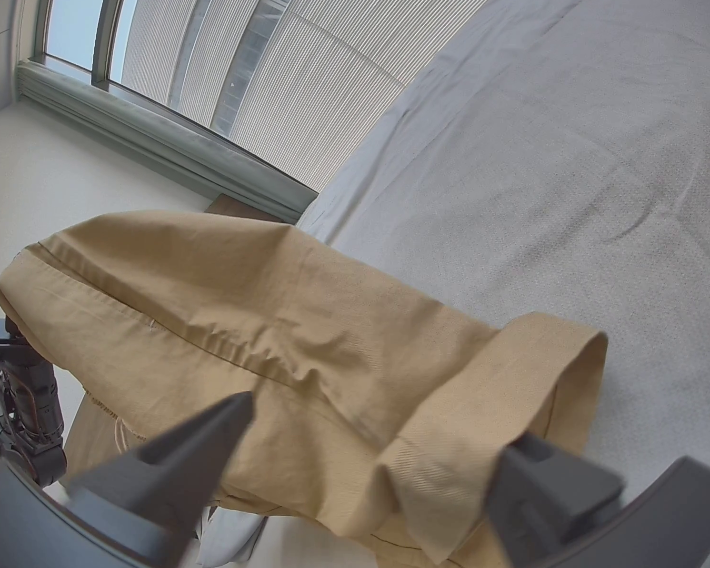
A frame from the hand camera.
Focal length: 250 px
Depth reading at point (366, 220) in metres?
0.436
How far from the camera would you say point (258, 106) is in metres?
0.985
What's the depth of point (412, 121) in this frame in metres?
0.479
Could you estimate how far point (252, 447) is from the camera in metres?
0.112
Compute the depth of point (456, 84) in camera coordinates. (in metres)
0.360
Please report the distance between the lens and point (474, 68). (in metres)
0.326
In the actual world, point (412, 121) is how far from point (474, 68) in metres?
0.180
